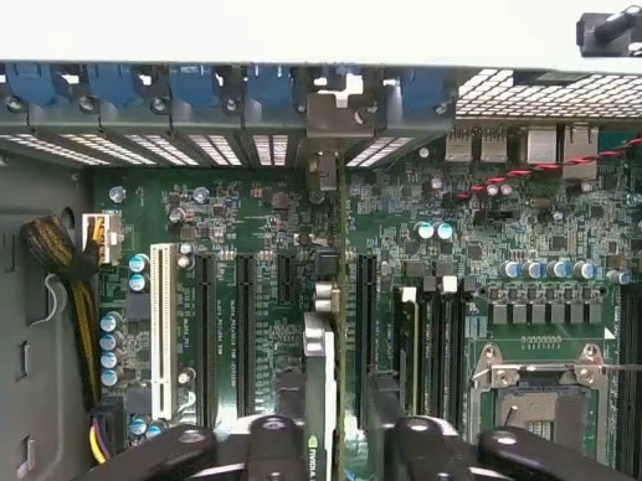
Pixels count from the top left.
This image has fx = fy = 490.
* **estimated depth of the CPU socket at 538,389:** 26.2 centimetres
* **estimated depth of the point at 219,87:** 13.6 centimetres
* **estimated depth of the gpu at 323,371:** 18.1 centimetres
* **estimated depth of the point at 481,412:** 26.2 centimetres
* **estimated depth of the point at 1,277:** 17.1 centimetres
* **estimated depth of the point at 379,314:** 25.6 centimetres
